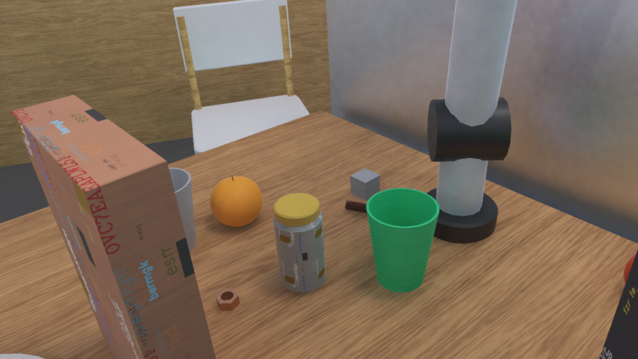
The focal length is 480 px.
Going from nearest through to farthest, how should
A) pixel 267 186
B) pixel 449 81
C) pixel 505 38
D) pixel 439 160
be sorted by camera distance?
1. pixel 505 38
2. pixel 449 81
3. pixel 439 160
4. pixel 267 186

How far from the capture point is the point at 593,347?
525 mm

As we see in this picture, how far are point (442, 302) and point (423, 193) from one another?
0.139 meters

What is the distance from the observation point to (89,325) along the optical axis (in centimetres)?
59.7

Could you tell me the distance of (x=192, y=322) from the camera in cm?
38.3

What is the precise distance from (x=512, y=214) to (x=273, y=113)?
1.216 metres

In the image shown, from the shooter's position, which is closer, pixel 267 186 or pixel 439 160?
pixel 439 160

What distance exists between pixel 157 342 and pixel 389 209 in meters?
0.353

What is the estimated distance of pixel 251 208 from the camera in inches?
28.77

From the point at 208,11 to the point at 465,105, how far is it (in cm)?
139.4

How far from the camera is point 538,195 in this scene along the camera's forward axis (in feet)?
2.683

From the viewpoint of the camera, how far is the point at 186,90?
266.4 cm

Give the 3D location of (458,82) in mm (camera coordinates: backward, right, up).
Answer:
(-592, 174, 121)

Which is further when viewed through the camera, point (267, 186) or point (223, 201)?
point (267, 186)

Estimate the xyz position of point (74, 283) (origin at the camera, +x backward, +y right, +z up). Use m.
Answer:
(-0.669, -0.344, -0.146)

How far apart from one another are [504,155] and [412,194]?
0.138 metres

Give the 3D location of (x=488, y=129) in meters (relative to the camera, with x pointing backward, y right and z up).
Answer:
(-0.616, 0.220, 0.065)

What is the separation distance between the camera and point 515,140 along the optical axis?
81.5cm

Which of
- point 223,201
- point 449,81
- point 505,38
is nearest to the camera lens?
point 505,38

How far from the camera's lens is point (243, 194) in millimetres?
724

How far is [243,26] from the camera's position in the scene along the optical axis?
1.808 meters

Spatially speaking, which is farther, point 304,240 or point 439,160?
point 439,160

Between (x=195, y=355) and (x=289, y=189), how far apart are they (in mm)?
479
